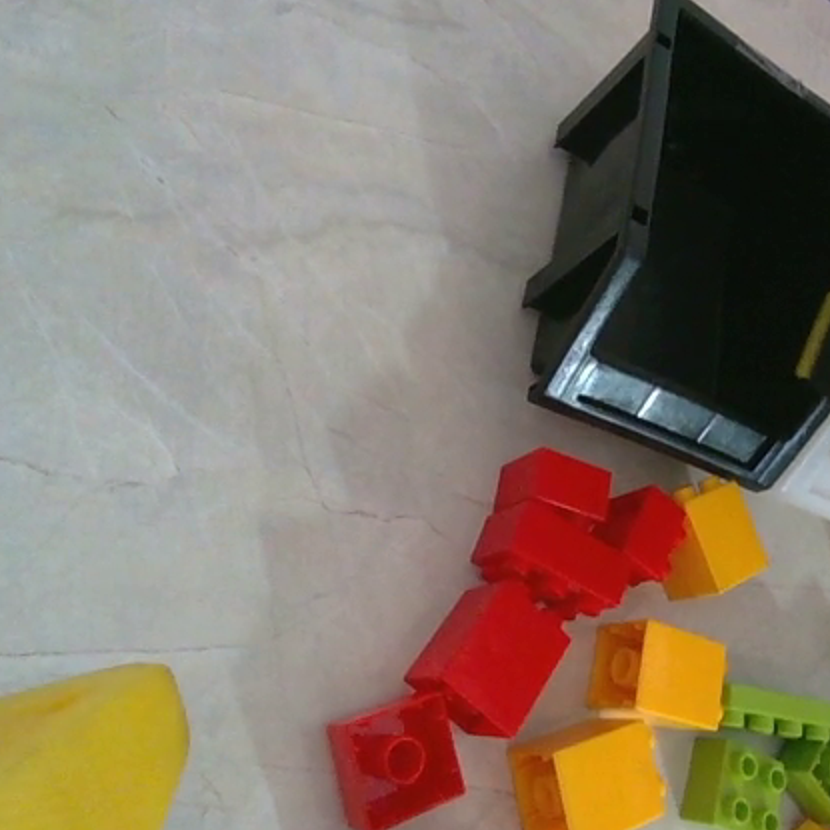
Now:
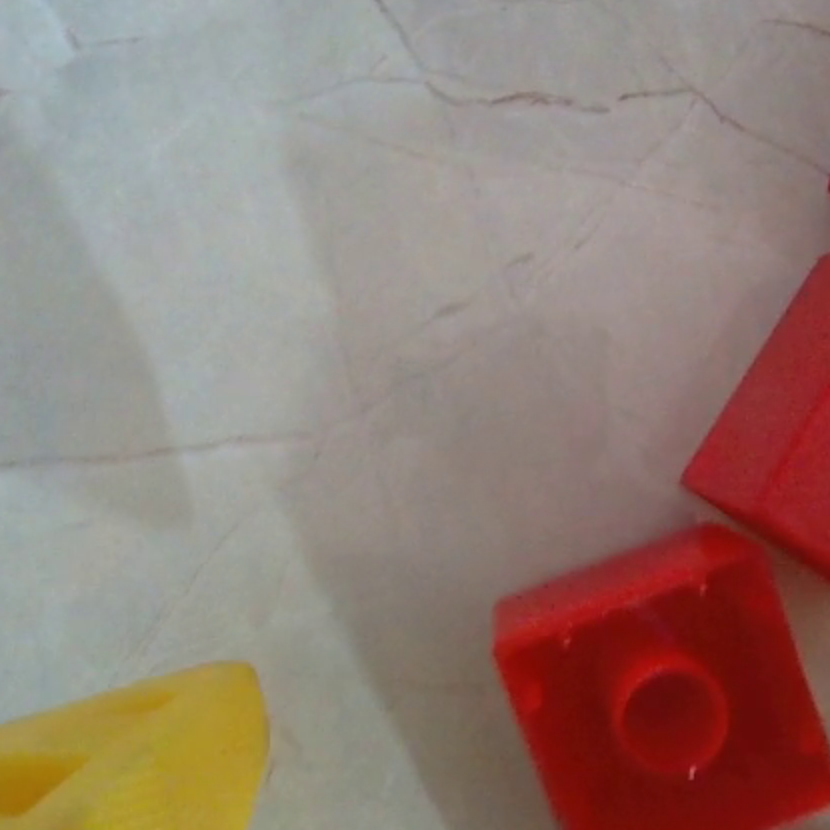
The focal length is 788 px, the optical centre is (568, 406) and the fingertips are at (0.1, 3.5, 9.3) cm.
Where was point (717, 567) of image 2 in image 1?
[425, 699]
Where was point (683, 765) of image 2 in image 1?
[407, 778]
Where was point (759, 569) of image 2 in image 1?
[440, 701]
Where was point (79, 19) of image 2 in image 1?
[180, 459]
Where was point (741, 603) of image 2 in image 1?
[432, 717]
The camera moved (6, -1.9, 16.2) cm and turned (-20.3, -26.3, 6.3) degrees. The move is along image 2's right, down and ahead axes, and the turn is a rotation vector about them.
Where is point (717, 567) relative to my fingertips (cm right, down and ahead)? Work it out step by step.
Same point in image 1: (425, 699)
Lens distortion: small
Without the rotation = (425, 699) rotated by (20.3, 26.3, -6.3) degrees = (812, 401)
Parallax in y = 401 - 567 = -166 px
Pixels from centre = 401 - 406 = -5 px
Depth = (focal length * move down - pixels from centre * move ahead) / parallax = (788 * (-1.9) - (-5) * 16.2) / (-166) = (-1497.2 - (-81)) / (-166) = -1416.2 / (-166) = 8.5 cm
Right of the camera = (x - centre x) * depth / focal length = (717 - 568) * 8.5 / 788 = 1.6 cm
Down from the camera = (y - centre y) * depth / focal length = (567 - 406) * 8.5 / 788 = 1.7 cm
From the fingertips = (right, down, depth) - fingertips = (1.6, 1.7, 8.5) - (0.1, 3.5, 9.3) = (1.5, -1.8, -0.8) cm
Between the fingers? no
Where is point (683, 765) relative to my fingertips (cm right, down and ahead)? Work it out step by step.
Same point in image 1: (407, 778)
Lens distortion: small
Without the rotation = (407, 778) rotated by (20.3, 26.3, -6.3) degrees = (801, 470)
Parallax in y = 470 - 765 = -295 px
Pixels from centre = 470 - 406 = 64 px
Depth = (focal length * move down - pixels from centre * move ahead) / parallax = (788 * (-1.9) - 64 * 16.2) / (-295) = (-1497.2 - 1036.8) / (-295) = -2534 / (-295) = 8.6 cm
Right of the camera = (x - centre x) * depth / focal length = (683 - 568) * 8.6 / 788 = 1.3 cm
Down from the camera = (y - centre y) * depth / focal length = (765 - 406) * 8.6 / 788 = 3.9 cm
From the fingertips = (right, down, depth) - fingertips = (1.3, 3.9, 8.6) - (0.1, 3.5, 9.3) = (1.2, 0.4, -0.7) cm
Between the fingers? yes
